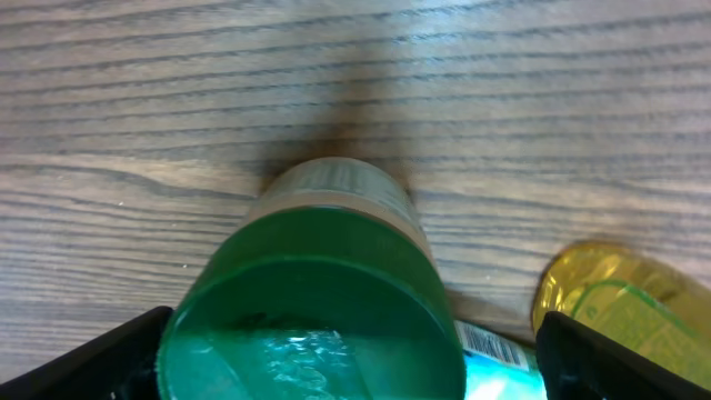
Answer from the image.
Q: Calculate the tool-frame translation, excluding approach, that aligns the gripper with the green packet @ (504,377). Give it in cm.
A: Shift 6.3 centimeters right and 6.1 centimeters down.
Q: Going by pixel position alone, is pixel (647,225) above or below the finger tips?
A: Pixel (647,225) appears above the finger tips in the image.
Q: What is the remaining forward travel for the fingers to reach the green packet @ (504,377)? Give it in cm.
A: I'd say 3.2 centimeters.
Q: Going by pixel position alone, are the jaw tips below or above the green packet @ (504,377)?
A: In the picture, the jaw tips are above the green packet @ (504,377).
